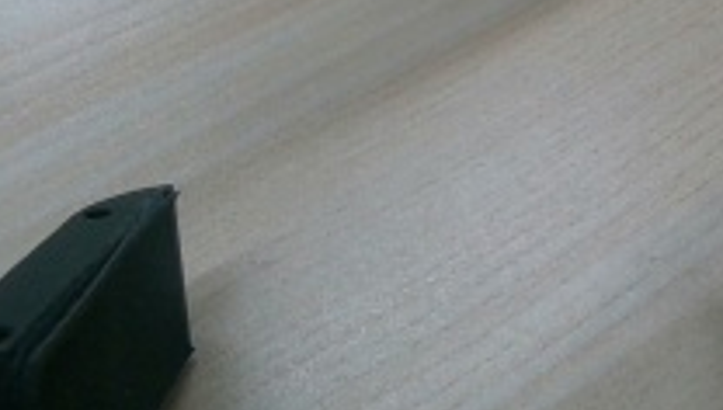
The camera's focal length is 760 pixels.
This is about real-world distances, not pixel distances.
- Euclidean distance the point at x=165, y=178 to the point at x=439, y=269: 2 inches.
- nearest to cam (the point at x=283, y=394|the point at x=665, y=71): The point at x=283, y=394.
- direct distance the point at x=283, y=394–the point at x=575, y=175: 2 inches.
- camera-to-point at x=610, y=244 distance: 4 inches.
- estimated depth of the point at x=422, y=210: 5 inches.
- the point at x=439, y=269 depth value: 4 inches.
